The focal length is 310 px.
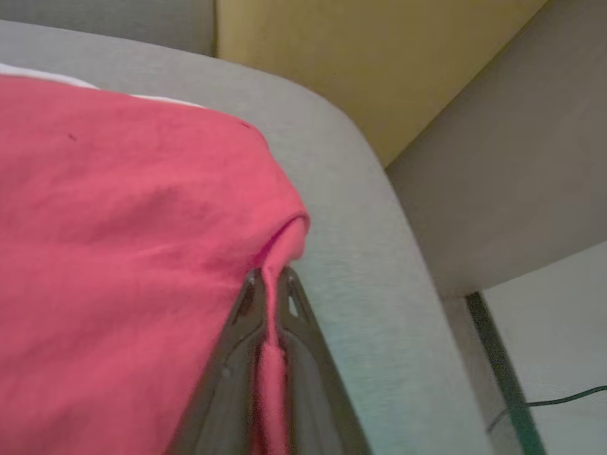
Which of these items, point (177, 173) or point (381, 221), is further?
point (381, 221)

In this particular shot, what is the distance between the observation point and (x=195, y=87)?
22.7 centimetres

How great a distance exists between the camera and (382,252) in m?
0.205

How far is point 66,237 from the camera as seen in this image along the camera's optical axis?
0.390ft

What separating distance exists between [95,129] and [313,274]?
13.5 cm

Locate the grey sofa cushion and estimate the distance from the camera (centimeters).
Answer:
(368,303), 17.5 centimeters

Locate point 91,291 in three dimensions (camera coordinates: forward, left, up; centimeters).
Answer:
(10.7, 8.0, -2.4)

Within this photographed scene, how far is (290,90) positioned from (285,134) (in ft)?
0.230

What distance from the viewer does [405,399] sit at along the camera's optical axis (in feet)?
0.503

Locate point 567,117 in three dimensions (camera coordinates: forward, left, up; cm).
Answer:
(36.4, -28.0, 11.6)

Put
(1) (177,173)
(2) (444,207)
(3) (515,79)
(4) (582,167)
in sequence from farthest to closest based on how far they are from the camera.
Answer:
(2) (444,207) > (3) (515,79) > (4) (582,167) > (1) (177,173)

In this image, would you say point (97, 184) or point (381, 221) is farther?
point (381, 221)

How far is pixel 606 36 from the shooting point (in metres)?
0.335

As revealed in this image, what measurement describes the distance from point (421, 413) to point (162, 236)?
151 millimetres

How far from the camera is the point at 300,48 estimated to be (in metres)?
0.334

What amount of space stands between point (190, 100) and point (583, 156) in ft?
1.295

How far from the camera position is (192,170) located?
157mm

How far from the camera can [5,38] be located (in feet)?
0.591
